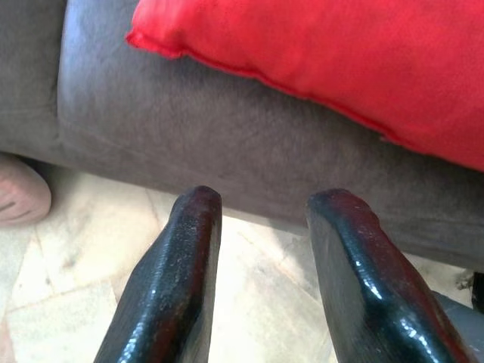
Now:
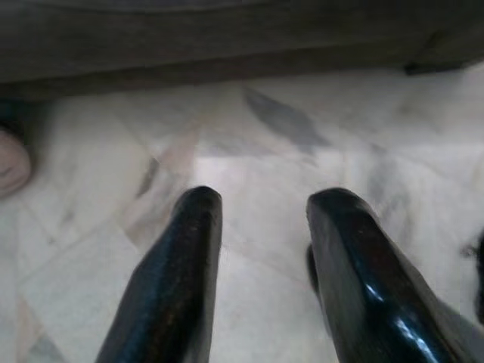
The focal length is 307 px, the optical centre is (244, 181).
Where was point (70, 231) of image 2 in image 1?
[68, 277]
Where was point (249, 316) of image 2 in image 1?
out of view
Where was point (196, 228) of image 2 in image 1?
on the gripper
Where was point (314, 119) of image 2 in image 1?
hidden
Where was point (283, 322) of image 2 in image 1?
out of view
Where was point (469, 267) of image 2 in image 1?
out of view
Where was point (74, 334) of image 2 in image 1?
out of view
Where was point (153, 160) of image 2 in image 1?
hidden
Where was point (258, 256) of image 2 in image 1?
out of view
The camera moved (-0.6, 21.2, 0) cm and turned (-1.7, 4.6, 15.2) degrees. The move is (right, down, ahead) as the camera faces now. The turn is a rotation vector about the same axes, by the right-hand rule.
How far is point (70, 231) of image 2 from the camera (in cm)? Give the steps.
Same point in image 1: (68, 277)
Lens distortion: small
Corrected for the turn = (68, 277) rotated by (1.7, -4.6, -15.2) degrees = (68, 319)
Shift in y = 319 - 231 = 88 px
Pixels from centre = 319 - 181 = 138 px
Depth = (focal length * move down - pixels from centre * move ahead) / shift = (307 * 21.2 - 138 * 0) / 88 = (6508.4 - 0) / 88 = 6508.4 / 88 = 74.0 cm
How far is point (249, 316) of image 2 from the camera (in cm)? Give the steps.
Same point in image 1: out of view, so can't triangulate
Estimated depth ≈ 61.7 cm
